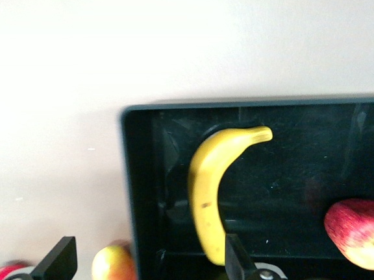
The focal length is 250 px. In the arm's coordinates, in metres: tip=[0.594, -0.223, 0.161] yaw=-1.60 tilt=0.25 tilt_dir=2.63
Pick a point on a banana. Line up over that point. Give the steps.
Banana: pixel (214, 189)
Spot straight below the gripper: (175, 154)
Error right in the picture ≈ 0.049 m
Error up in the picture ≈ -0.029 m
Picture right, in the arm's axes = (cos(yaw), sin(yaw)) = (cos(-1.60), sin(-1.60)) = (-0.029, -1.000)
Picture up, in the arm's axes = (-sin(yaw), cos(yaw)) = (1.000, -0.029)
Move = error right · picture right + error up · picture up = 0.049 · (-0.029, -1.000) + (-0.029) · (1.000, -0.029) = (-0.030, -0.048) m
New position = tip + move = (0.594, -0.223) + (-0.030, -0.048) = (0.564, -0.271) m
Distance to move = √((-0.030)² + (-0.048)²) = 0.057 m
Already lined up (within 0.02 m)? 0.057 ≥ 0.02, so no
